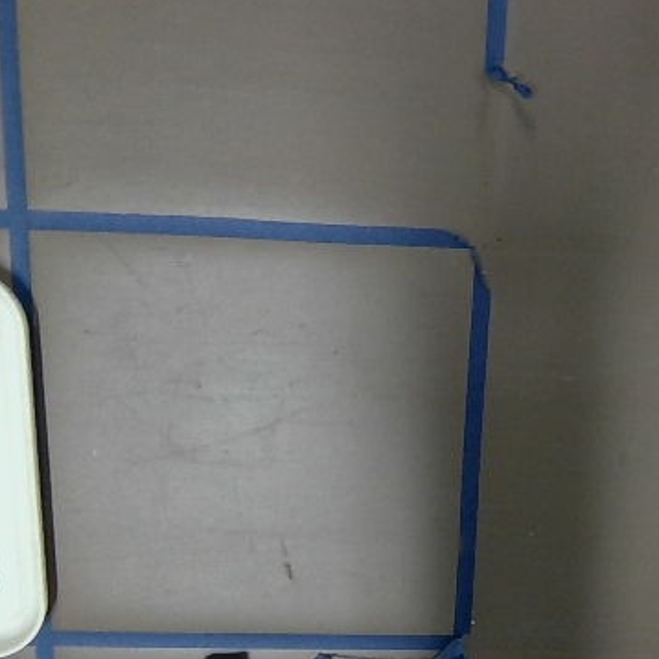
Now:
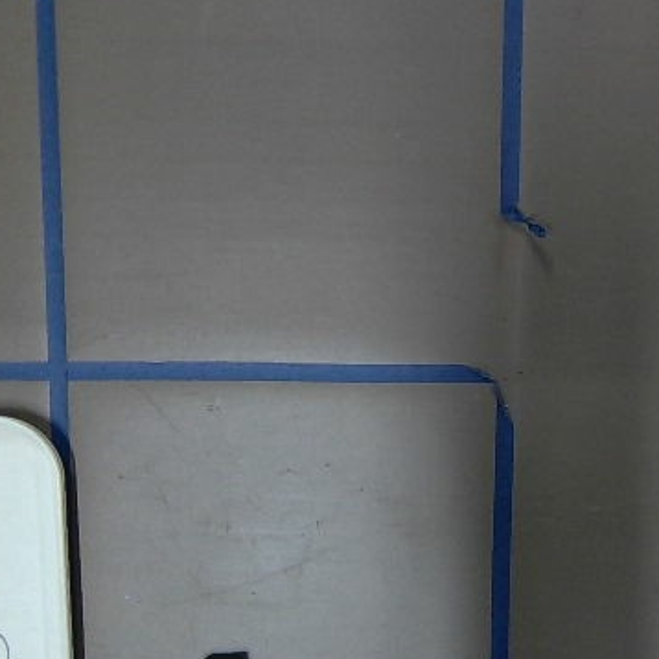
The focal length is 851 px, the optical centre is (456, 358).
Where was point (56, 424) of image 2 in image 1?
[17, 274]
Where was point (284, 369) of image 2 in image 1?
[257, 226]
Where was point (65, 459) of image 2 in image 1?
[28, 311]
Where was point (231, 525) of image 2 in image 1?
[201, 384]
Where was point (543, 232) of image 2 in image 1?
[529, 93]
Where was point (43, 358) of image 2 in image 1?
[1, 205]
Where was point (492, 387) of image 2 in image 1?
[470, 253]
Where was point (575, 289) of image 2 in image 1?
[558, 155]
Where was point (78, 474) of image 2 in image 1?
[41, 326]
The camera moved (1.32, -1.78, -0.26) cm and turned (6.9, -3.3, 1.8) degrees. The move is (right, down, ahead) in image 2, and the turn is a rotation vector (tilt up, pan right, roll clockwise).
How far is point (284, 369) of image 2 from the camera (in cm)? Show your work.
Same point in image 1: (257, 226)
Lens distortion: small
Corrected for the turn = (257, 226) rotated by (-6.9, 3.3, -1.8) degrees = (308, 336)
Disparity in y = 336 - 369 = -33 px
Pixels from centre = 336 - 358 = -22 px
Depth = (focal length · move down - pixels from centre · move ahead) / disparity = (851 · (-1.78) - (-22) · (-0.26)) / (-33) = (-1514.78 - 5.72) / (-33) = -1520.5 / (-33) = 46.1 cm
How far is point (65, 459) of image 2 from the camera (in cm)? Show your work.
Same point in image 1: (28, 311)
Lens distortion: small
Corrected for the turn = (28, 311) rotated by (-6.9, 3.3, -1.8) degrees = (88, 426)
Disparity in y = 426 - 459 = -33 px
Pixels from centre = 426 - 358 = 68 px
Depth = (focal length · move down - pixels from centre · move ahead) / disparity = (851 · (-1.78) - 68 · (-0.26)) / (-33) = (-1514.78 - (-17.68)) / (-33) = -1497.1 / (-33) = 45.4 cm
